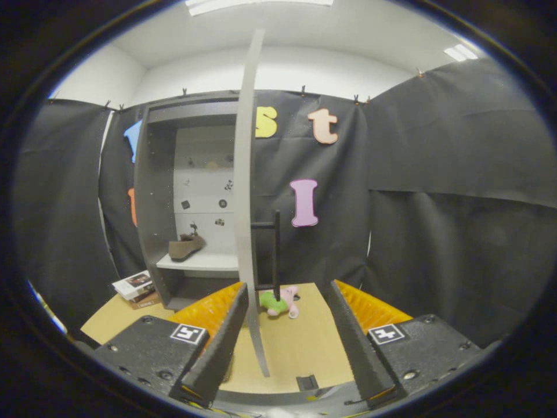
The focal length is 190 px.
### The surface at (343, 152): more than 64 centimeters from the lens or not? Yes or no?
Yes

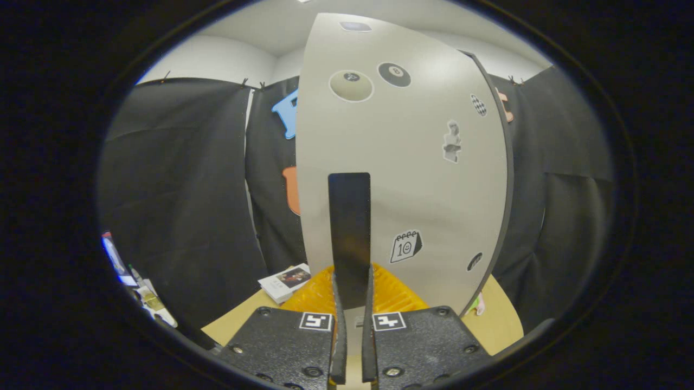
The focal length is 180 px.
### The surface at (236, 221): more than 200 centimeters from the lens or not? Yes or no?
No

